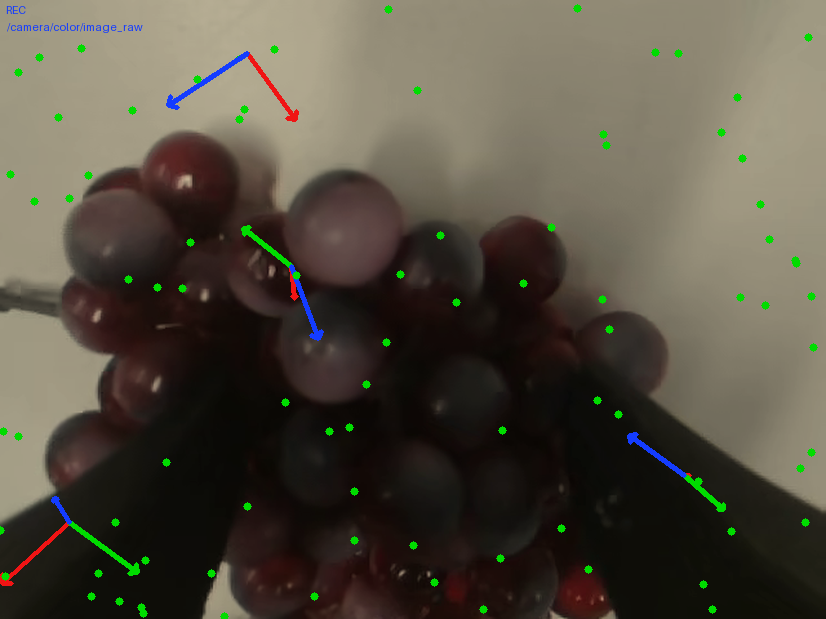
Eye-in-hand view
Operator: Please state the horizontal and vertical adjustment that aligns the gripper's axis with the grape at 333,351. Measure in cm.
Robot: Move 1.2 centimetres left and 2.5 centimetres up to align with the grape at 333,351.
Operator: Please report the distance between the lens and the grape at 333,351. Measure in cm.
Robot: The grape at 333,351 sits about 9.5 centimetres away.
